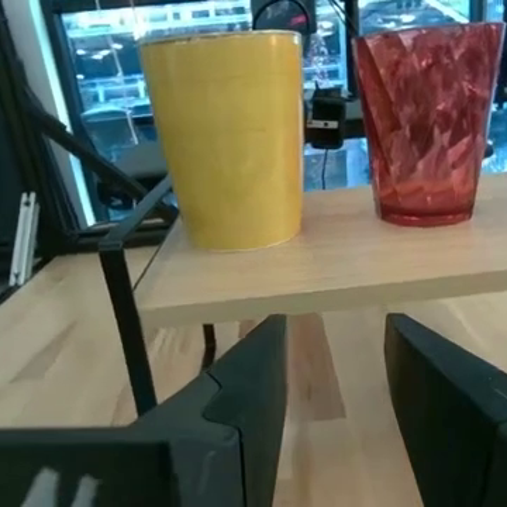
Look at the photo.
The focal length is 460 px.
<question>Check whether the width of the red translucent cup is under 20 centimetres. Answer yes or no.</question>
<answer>yes</answer>
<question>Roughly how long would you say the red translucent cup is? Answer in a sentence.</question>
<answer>Measured along its longest side, the red translucent cup is about 11.6 centimetres.</answer>
